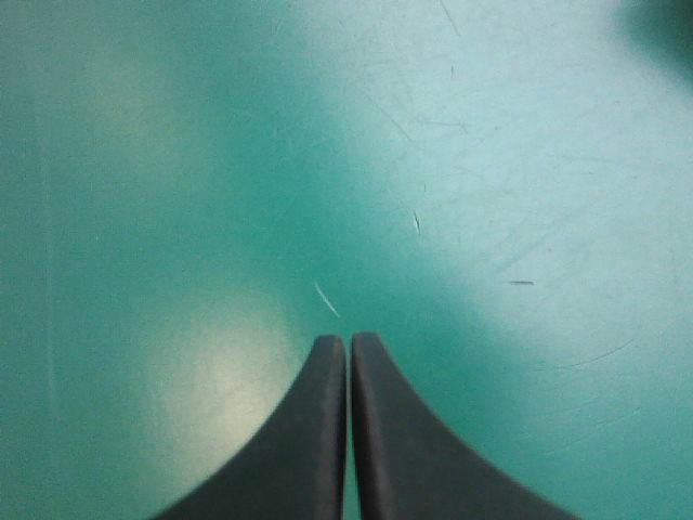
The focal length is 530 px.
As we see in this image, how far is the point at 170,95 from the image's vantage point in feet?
0.87

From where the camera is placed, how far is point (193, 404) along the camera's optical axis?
0.25 metres

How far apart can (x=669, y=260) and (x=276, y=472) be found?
20.9 cm

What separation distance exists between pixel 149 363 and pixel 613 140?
229 mm

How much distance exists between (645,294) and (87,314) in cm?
25.0

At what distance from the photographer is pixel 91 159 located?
0.878 ft

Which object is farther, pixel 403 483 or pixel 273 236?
pixel 273 236

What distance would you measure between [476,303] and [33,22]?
0.26m

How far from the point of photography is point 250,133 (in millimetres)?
255

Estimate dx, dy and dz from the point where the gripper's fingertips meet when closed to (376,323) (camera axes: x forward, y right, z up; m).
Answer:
(0.117, 0.014, -0.009)

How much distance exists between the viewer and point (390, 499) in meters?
0.06

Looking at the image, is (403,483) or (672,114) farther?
(672,114)

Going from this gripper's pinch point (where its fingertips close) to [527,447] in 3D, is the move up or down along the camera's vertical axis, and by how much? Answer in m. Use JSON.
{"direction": "down", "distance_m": 0.057}

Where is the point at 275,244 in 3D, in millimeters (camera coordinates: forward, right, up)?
(248, -31, -5)

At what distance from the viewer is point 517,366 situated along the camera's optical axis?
8.89 inches

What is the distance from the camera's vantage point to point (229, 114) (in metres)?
0.26

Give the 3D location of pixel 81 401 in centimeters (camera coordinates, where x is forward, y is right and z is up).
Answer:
(25.7, -12.3, -8.0)

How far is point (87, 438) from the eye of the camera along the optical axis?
0.25 m

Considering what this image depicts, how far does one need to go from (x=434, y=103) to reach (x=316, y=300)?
10.4 cm

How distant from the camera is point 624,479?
21.5cm

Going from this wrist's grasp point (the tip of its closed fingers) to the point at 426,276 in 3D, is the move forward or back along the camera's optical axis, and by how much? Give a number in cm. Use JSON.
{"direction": "forward", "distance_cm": 11.6}

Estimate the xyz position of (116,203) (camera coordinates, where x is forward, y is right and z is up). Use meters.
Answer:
(0.264, -0.110, 0.015)

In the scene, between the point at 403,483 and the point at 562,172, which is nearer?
the point at 403,483

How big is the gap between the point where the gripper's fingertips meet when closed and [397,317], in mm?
118

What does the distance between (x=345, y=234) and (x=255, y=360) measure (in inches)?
2.79
